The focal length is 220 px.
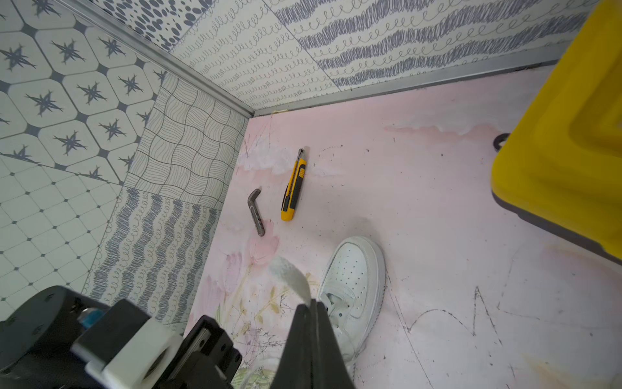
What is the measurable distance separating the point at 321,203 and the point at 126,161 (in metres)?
0.518

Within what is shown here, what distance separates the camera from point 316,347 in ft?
0.225

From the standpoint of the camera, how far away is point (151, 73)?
1.902 ft

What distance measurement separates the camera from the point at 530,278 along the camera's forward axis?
23.0cm

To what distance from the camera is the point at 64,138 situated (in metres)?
0.480

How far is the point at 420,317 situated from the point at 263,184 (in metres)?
0.437

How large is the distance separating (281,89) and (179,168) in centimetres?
37.0

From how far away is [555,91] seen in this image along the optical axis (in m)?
0.131

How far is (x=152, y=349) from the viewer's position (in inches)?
5.22

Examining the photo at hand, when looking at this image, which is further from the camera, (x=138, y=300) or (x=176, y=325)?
(x=176, y=325)

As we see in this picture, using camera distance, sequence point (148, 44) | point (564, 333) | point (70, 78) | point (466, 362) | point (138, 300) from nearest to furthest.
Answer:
point (564, 333)
point (466, 362)
point (70, 78)
point (148, 44)
point (138, 300)

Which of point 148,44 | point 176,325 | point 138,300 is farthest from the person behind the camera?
point 176,325

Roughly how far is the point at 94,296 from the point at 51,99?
1.424ft

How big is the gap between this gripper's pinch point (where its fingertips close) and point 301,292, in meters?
0.015

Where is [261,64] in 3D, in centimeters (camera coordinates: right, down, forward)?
(-10.8, -27.1, 50.4)

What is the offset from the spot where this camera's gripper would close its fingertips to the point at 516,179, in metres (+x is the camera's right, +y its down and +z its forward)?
(0.132, -0.057, 0.043)

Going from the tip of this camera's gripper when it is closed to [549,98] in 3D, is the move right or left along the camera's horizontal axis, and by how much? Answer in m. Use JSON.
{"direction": "right", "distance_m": 0.147}

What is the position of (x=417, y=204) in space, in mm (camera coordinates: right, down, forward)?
(162, 20, 322)

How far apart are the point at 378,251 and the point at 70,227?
2.214 ft

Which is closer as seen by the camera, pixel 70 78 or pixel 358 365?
pixel 358 365

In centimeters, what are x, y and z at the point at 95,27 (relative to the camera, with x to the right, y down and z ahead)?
(-48.8, -34.9, 49.8)

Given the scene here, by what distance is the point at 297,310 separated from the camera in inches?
3.41

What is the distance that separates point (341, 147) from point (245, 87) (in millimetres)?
370

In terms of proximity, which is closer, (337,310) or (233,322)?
(337,310)

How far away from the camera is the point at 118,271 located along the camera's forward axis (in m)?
0.570

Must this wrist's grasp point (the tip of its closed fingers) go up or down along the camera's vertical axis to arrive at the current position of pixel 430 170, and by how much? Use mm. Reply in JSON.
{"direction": "up", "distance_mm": 77}

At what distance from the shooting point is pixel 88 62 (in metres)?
0.496
